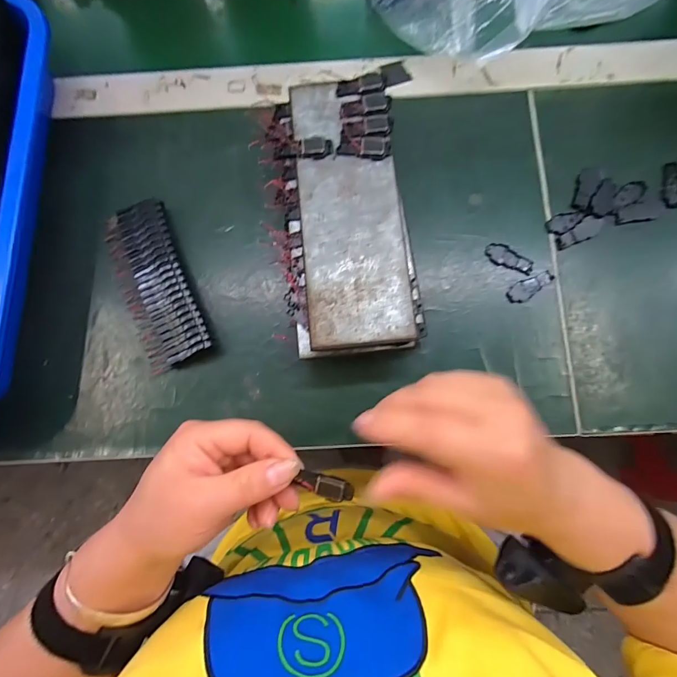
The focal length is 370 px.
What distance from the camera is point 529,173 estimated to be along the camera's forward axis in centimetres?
30.8

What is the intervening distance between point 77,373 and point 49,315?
0.05 m

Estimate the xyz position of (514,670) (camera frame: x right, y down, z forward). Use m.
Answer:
(0.089, 0.167, 0.181)

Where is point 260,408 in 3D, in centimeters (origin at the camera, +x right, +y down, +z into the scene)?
(-6.0, 5.3, 28.2)

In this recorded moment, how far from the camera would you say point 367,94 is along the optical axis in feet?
0.88

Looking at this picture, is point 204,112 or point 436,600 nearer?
point 436,600

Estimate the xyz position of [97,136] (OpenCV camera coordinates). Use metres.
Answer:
(-0.214, -0.180, 0.331)

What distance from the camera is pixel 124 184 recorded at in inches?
12.68

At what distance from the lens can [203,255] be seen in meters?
0.30

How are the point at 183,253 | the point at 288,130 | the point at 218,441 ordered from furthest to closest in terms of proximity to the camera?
1. the point at 183,253
2. the point at 288,130
3. the point at 218,441

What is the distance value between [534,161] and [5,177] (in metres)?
0.41

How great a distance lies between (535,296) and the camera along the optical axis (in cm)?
29.0

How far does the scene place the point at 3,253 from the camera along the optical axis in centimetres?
26.5

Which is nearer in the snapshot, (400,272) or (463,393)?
(463,393)

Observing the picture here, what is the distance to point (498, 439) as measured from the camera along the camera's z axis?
0.17 m

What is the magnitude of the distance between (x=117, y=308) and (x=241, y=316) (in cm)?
10.2

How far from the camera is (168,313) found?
28.5 centimetres

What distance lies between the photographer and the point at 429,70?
0.33 metres

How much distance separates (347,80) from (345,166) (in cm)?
6.8

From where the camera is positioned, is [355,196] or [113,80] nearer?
[355,196]

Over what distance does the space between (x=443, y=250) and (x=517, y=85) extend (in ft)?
0.55

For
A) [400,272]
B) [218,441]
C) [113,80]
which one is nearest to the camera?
[218,441]

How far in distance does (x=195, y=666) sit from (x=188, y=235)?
0.945 feet
